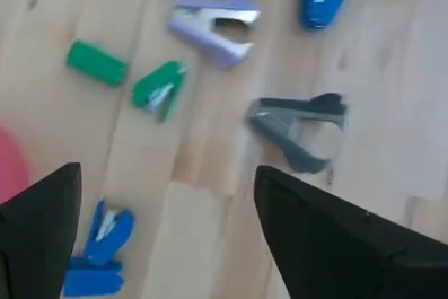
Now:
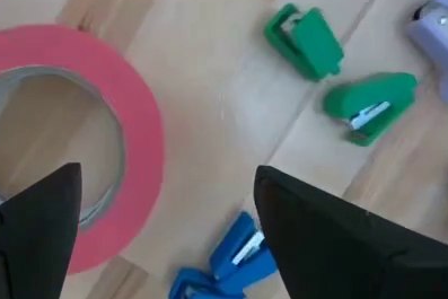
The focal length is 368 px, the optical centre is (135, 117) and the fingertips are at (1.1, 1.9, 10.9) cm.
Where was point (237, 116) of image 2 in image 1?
[75, 132]
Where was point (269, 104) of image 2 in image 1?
[95, 114]
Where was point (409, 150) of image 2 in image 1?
[211, 113]
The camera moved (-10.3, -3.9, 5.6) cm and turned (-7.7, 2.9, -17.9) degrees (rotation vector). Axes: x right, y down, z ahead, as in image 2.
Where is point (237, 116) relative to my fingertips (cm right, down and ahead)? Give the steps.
In image 1: (75, 132)
Lens distortion: small
With the camera's turn undone = (75, 132) rotated by (7.7, -2.9, 17.9) degrees = (61, 61)
Shift in x = 61 − 237 = -176 px
Pixels from centre = 61 − 135 = -74 px
Depth = (focal length × move right − pixels from centre × move ahead) / shift = (368 × (-10.3) − (-74) × 5.6) / (-176) = (-3790.4 − (-414.4)) / (-176) = -3376 / (-176) = 19.2 cm
Right of the camera = (x − centre x) × depth / focal length = (237 − 135) × 19.2 / 368 = 5.3 cm
Down from the camera = (y − centre y) × depth / focal length = (116 − 117) × 19.2 / 368 = -0.1 cm
From the fingertips = (right, down, depth) − fingertips = (5.3, -0.1, 19.2) − (1.1, 1.9, 10.9) = (4.2, -2.0, 8.3) cm
Between the fingers? no
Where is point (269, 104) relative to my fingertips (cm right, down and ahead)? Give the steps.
In image 1: (95, 114)
Lens distortion: small
With the camera's turn undone = (95, 114) rotated by (7.7, -2.9, 17.9) degrees = (86, 49)
Shift in x = 86 − 269 = -183 px
Pixels from centre = 86 − 135 = -49 px
Depth = (focal length × move right − pixels from centre × move ahead) / shift = (368 × (-10.3) − (-49) × 5.6) / (-183) = (-3790.4 − (-274.4)) / (-183) = -3516 / (-183) = 19.2 cm
Right of the camera = (x − centre x) × depth / focal length = (269 − 135) × 19.2 / 368 = 7.0 cm
Down from the camera = (y − centre y) × depth / focal length = (104 − 117) × 19.2 / 368 = -0.7 cm
From the fingertips = (right, down, depth) − fingertips = (7.0, -0.7, 19.2) − (1.1, 1.9, 10.9) = (5.9, -2.6, 8.3) cm
Between the fingers? no
